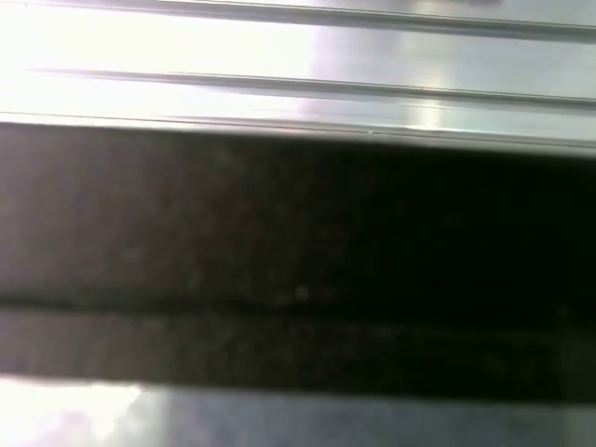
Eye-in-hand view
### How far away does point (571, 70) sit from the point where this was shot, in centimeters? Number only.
19.8

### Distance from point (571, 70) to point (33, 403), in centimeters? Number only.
31.3

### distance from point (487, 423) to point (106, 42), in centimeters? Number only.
30.9

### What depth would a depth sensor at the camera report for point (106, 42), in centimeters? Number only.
19.4

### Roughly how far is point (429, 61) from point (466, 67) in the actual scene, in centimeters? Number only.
2.0

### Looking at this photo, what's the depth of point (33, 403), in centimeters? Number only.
16.1

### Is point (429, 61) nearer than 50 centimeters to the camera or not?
yes

